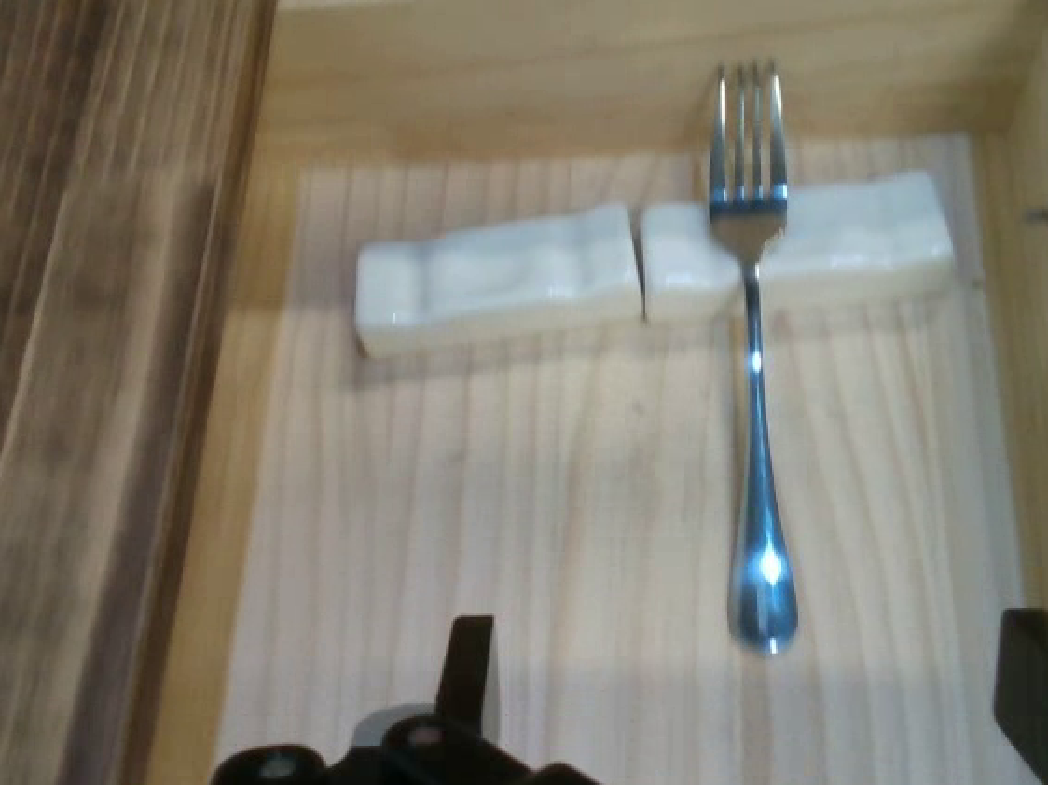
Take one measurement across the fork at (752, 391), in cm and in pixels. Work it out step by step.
Physical size ≈ 19.9 cm
Endpoints: (744, 70), (759, 649)
Size in the image = √((759 − 744)² + (649 − 70)²) = 579 px
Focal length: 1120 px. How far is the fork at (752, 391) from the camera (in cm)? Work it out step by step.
Distance = focal length × physical size ÷ size in the image = 1120 × 19.9 ÷ 579 = 38.5 cm
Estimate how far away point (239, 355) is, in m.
0.433
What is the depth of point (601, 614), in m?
0.371
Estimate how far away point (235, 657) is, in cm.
38.4
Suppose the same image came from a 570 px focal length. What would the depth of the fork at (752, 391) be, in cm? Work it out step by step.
Distance = focal length × physical size ÷ size in the image = 570 × 19.9 ÷ 579 = 19.6 cm
